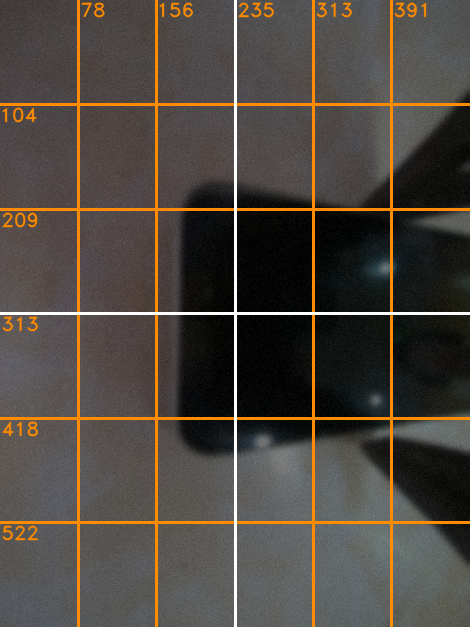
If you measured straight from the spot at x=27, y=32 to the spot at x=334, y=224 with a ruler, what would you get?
About 8.4 centimetres.
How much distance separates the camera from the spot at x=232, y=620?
About 7.6 centimetres.
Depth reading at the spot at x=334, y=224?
About 8.3 centimetres.
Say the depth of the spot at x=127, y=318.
About 6.9 centimetres.
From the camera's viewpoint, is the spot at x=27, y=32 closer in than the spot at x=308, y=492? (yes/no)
Yes.
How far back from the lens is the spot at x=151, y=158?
About 7.3 centimetres.
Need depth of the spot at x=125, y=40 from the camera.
About 7.2 centimetres.
